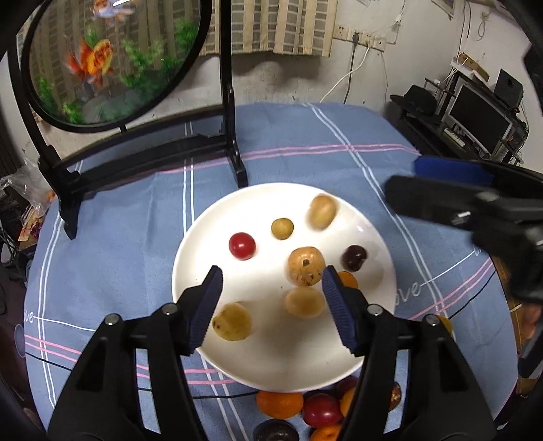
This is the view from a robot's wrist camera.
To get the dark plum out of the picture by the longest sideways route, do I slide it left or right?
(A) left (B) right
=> A
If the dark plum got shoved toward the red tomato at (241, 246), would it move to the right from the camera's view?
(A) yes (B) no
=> B
